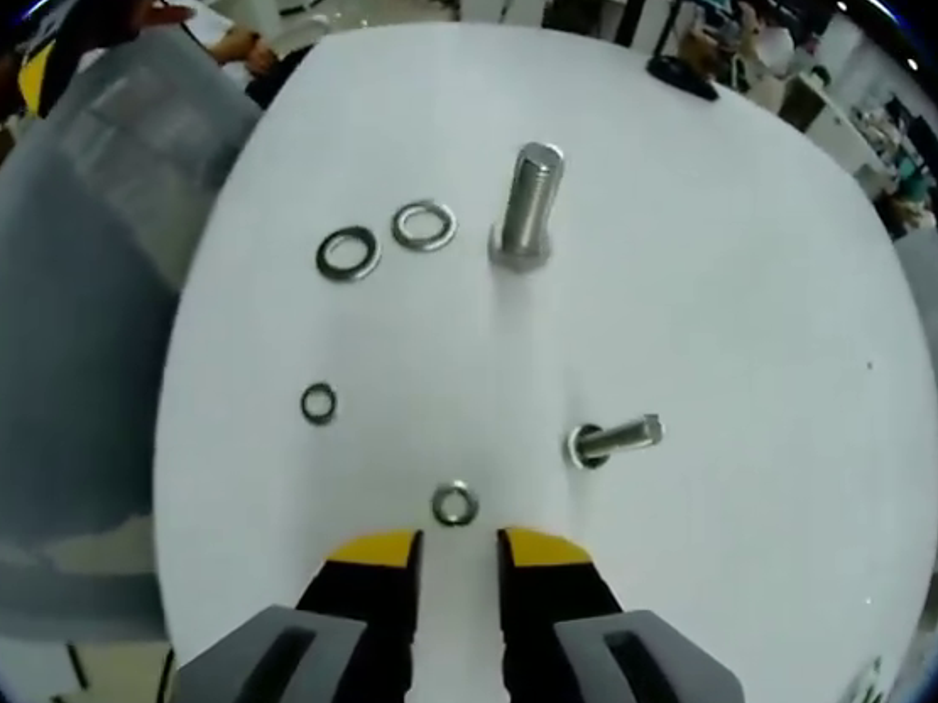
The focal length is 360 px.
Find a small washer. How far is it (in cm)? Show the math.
Pixel: (421, 207)
Edges: (392, 225), (457, 225)
Size in the image = 457 - 392 = 65 px
Actual size ~ 3.5 cm
Depth = focal length * actual size / size in the image = 360 * 3.5 / 65 = 19.4 cm
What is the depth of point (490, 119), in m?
0.215
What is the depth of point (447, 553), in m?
0.135
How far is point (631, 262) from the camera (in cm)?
17.6
